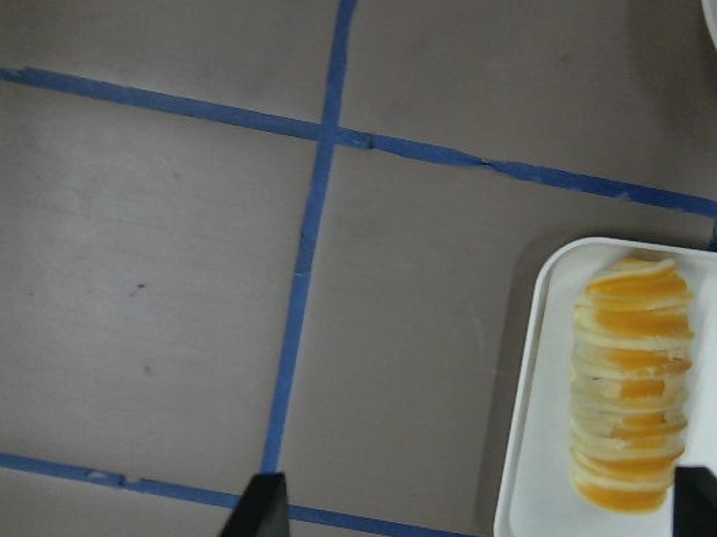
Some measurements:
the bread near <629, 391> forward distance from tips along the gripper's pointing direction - 18.7 centimeters
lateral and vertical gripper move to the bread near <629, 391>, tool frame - right: 9.8 centimeters, then down: 3.5 centimeters
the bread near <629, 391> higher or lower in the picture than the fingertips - higher
